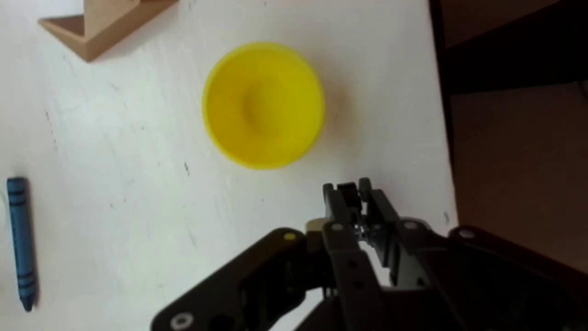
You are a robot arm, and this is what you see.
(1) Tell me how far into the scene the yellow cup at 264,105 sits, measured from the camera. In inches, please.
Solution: 7.4
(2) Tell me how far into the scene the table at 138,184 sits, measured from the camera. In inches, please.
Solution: 8.0
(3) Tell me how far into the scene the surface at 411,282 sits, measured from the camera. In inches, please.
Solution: 4.2
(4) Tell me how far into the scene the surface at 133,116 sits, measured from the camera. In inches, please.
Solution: 7.7
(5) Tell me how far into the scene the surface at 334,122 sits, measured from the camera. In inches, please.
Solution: 7.6
